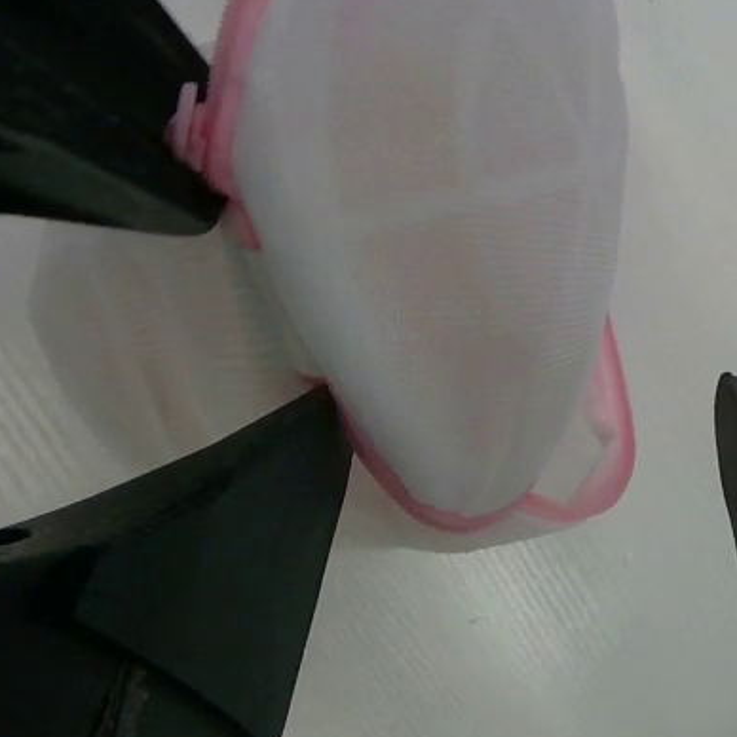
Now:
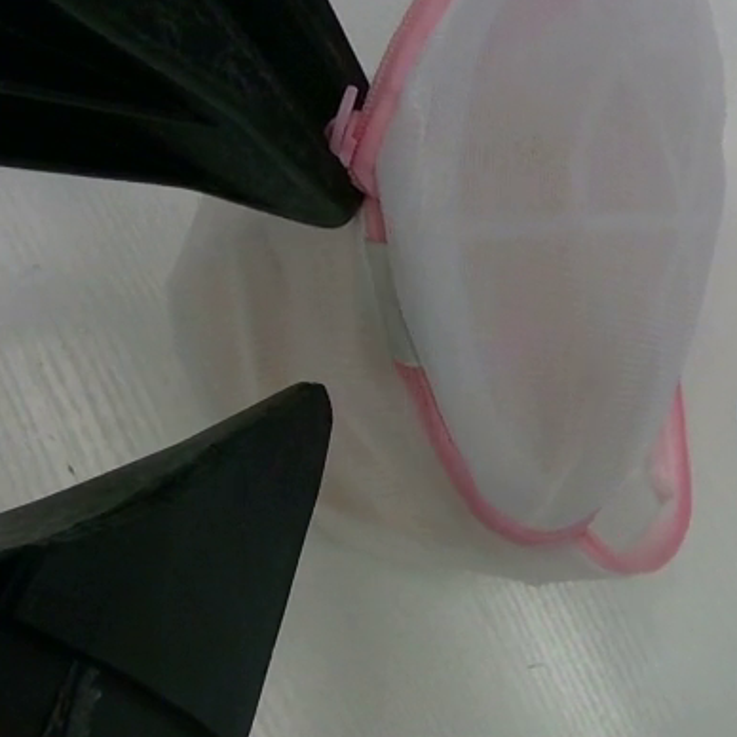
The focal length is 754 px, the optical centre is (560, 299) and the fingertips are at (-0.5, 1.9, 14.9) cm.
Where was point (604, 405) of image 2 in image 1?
[528, 385]
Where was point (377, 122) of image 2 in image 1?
[224, 116]
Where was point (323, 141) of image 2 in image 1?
[165, 149]
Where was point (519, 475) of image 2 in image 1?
[452, 469]
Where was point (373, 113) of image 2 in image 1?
[218, 106]
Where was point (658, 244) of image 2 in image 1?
[564, 201]
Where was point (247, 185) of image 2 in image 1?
[84, 204]
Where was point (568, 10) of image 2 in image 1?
out of view
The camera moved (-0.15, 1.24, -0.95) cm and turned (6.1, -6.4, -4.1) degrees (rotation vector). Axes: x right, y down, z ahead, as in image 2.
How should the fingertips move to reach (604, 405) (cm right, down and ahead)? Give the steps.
Same point in image 1: (528, 385)
Lens distortion: small
Without the rotation = (528, 385) rotated by (-6.1, 6.4, 4.1) degrees = (603, 468)
Parallax in y = 468 − 405 = 63 px
Pixels from centre = 468 − 299 = 169 px
Depth = (focal length × move down − pixels from centre × move ahead) ÷ parallax = (754 × 1.24 − 169 × (-0.95)) ÷ 63 = (934.96 − (-160.55)) ÷ 63 = 1095.51 ÷ 63 = 17.4 cm
Right of the camera = (x − centre x) × depth ÷ focal length = (604 − 560) × 17.4 ÷ 754 = 1.0 cm
Down from the camera = (y − centre y) × depth ÷ focal length = (405 − 299) × 17.4 ÷ 754 = 2.4 cm
Offset = (right, down, depth) − fingertips = (1.0, 2.4, 17.4) − (-0.5, 1.9, 14.9) = (1.5, 0.5, 2.5) cm
If I closed now, would that point be between the fingertips? no
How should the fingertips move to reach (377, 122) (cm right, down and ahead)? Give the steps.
Same point in image 1: (224, 116)
Lens distortion: small
Without the rotation = (224, 116) rotated by (-6.1, 6.4, 4.1) degrees = (336, 186)
Parallax in y = 186 − 122 = 64 px
Pixels from centre = 186 − 299 = -113 px
Depth = (focal length × move down − pixels from centre × move ahead) ÷ parallax = (754 × 1.24 − (-113) × (-0.95)) ÷ 64 = (934.96 − 107.35) ÷ 64 = 827.61 ÷ 64 = 12.9 cm
Right of the camera = (x − centre x) × depth ÷ focal length = (377 − 560) × 12.9 ÷ 754 = -3.1 cm
Down from the camera = (y − centre y) × depth ÷ focal length = (122 − 299) × 12.9 ÷ 754 = -3.0 cm
Offset = (right, down, depth) − fingertips = (-3.1, -3.0, 12.9) − (-0.5, 1.9, 14.9) = (-2.6, -4.9, -2.0) cm
If I closed now, would that point be between the fingertips? no
